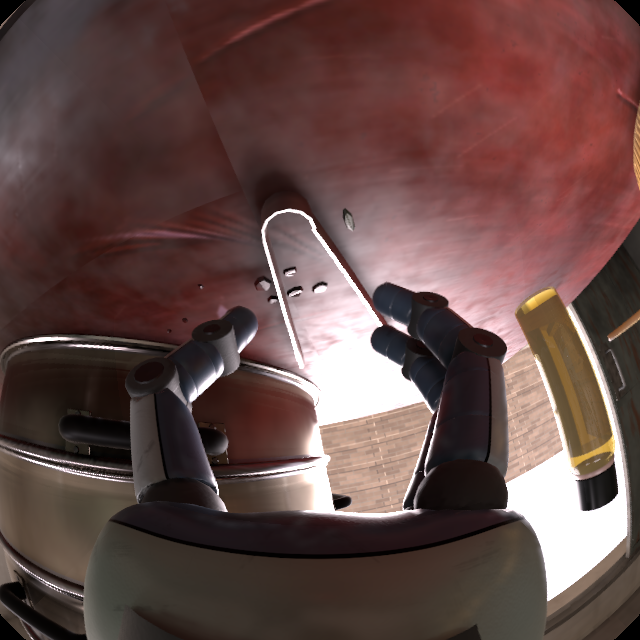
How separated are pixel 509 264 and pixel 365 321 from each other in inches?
5.87

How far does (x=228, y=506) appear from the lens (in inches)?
6.96

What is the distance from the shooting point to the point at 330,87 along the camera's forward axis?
0.236ft

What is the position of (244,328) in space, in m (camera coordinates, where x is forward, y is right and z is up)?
(0.115, -0.034, -0.004)

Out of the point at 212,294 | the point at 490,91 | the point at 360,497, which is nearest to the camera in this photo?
the point at 490,91

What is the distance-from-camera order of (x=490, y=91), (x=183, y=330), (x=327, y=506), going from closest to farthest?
(x=490, y=91)
(x=183, y=330)
(x=327, y=506)

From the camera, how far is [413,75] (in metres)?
0.067

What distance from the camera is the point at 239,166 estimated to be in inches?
3.80

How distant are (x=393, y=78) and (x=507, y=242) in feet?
0.521

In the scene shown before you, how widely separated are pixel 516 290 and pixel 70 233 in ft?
1.287

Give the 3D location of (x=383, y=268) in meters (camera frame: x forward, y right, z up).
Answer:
(0.176, 0.044, 0.036)

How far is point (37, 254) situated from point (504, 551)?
22.7 centimetres

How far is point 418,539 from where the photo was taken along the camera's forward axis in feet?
0.081

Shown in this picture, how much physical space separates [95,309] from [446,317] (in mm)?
228

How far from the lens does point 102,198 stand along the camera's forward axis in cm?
8.6

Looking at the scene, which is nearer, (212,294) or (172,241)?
(172,241)

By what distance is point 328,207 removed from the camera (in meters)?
0.125

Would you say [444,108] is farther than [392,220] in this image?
No

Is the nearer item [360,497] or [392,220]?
[392,220]

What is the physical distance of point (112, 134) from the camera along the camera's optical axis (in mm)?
64

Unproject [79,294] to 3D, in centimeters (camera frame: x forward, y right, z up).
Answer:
(13.2, -17.4, 1.8)

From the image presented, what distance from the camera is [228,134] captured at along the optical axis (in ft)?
0.270
